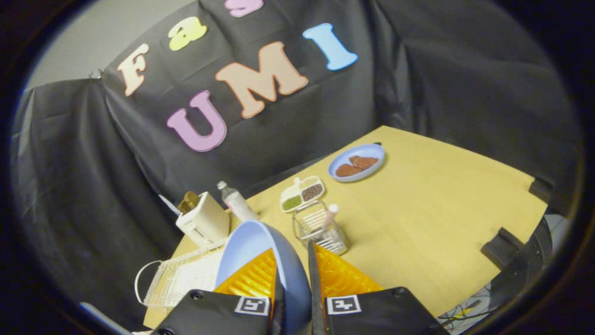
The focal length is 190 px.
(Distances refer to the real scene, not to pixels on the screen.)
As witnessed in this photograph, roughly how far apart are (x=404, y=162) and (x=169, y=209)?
4.399 feet

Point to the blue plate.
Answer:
(256, 246)

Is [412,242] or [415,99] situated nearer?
[412,242]

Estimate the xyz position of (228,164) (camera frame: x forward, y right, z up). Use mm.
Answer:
(1011, -372, 20)

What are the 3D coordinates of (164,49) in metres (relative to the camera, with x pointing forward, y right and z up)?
(0.737, -0.802, 0.812)

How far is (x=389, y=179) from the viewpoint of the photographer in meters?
0.516

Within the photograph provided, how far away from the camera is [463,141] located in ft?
2.277

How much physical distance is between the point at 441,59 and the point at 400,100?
13.22 inches

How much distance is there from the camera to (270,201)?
2.562 feet

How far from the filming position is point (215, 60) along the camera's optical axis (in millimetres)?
794

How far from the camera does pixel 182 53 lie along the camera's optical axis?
0.762 m

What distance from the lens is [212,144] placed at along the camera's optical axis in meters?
0.967

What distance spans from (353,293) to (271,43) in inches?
41.49

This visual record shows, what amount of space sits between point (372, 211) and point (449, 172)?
0.243 metres

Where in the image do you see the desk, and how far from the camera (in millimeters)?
(439,220), 301 millimeters

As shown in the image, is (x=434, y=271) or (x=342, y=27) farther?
(x=342, y=27)

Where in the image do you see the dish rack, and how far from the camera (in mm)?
(177,280), 464 mm

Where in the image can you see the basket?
[321,231]

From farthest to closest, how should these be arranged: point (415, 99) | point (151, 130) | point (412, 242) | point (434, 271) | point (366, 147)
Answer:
point (151, 130)
point (415, 99)
point (366, 147)
point (412, 242)
point (434, 271)

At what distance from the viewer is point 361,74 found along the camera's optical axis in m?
0.796

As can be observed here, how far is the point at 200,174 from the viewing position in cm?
102.5
